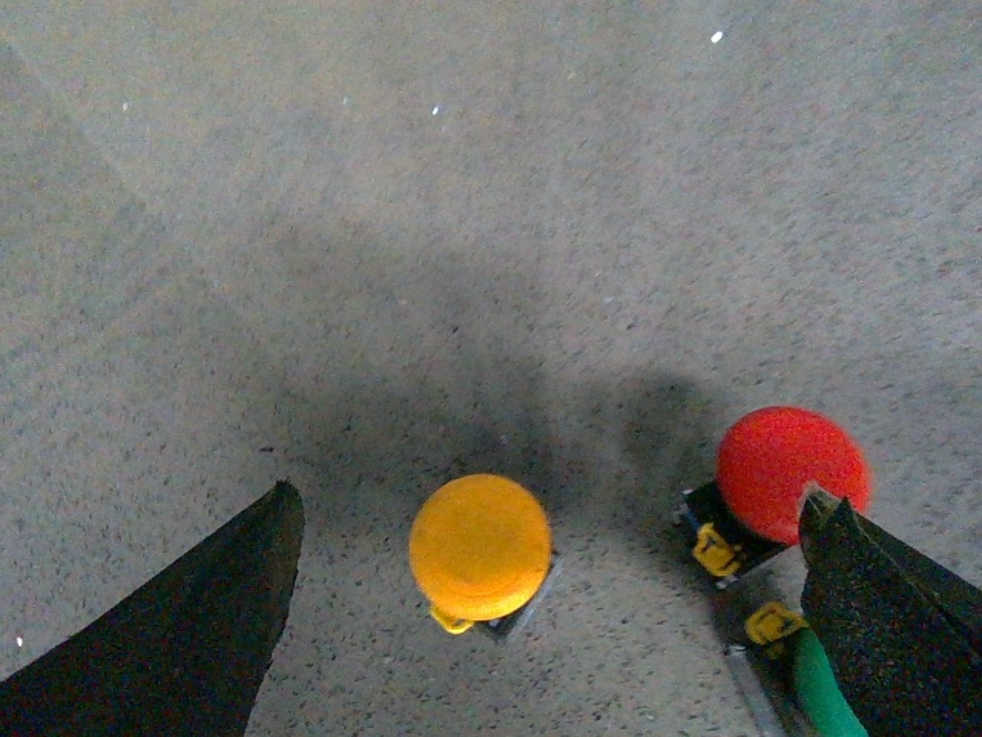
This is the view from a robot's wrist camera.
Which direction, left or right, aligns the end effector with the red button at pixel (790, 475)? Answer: Right.
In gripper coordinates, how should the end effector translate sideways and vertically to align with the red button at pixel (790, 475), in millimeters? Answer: The sideways and vertical offset from the gripper's axis to the red button at pixel (790, 475) is 73 millimeters right and 36 millimeters down.
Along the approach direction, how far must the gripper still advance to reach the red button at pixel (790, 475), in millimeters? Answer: Something like 52 millimeters.
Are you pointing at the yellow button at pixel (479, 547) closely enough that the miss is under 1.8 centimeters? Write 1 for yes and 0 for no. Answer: 0
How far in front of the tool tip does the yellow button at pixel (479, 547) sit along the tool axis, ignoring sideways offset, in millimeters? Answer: The yellow button at pixel (479, 547) is 33 millimeters ahead.
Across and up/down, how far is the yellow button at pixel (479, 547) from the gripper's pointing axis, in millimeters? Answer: To line the gripper up with the yellow button at pixel (479, 547) in its own frame, it should move 12 millimeters left and 43 millimeters down.
